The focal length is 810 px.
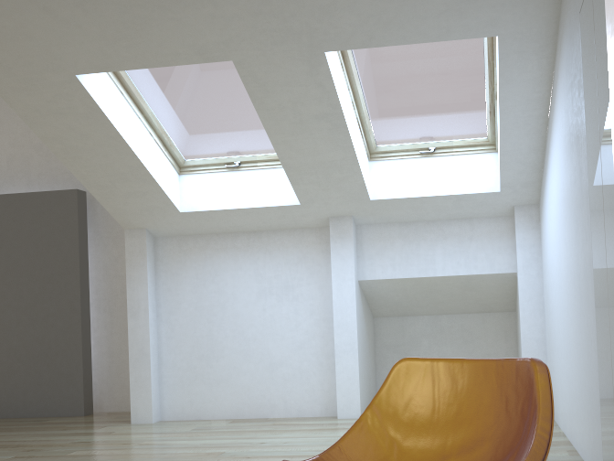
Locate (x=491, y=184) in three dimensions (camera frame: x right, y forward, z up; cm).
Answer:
(148, 647, 37)

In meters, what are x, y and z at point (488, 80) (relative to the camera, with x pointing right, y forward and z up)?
(1.29, 5.79, 1.06)

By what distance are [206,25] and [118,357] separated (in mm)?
4441

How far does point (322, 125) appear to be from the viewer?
18.9 ft

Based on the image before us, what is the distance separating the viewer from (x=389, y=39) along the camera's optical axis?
4940mm

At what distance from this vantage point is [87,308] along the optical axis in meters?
8.28

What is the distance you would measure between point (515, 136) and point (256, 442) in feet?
9.35

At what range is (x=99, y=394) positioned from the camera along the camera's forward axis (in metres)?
8.36

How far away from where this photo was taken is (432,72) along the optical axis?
19.0 feet

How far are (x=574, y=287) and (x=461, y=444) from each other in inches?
96.6

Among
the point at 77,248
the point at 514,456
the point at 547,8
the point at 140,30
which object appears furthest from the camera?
the point at 77,248

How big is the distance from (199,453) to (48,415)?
3344 mm

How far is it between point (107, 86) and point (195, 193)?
1406mm

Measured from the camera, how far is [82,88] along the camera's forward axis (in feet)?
18.2

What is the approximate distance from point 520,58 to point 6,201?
18.3ft

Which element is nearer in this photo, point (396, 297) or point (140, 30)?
point (140, 30)

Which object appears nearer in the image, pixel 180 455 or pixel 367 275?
pixel 180 455

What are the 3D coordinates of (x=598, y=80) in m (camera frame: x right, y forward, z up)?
(1.20, 3.33, 0.62)

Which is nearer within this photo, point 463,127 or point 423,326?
point 463,127

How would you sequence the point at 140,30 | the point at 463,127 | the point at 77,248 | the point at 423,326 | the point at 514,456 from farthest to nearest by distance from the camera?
the point at 77,248
the point at 423,326
the point at 463,127
the point at 140,30
the point at 514,456

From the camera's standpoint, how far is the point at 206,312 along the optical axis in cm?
730

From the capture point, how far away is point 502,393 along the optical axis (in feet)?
7.39

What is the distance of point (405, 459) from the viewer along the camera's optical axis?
232cm
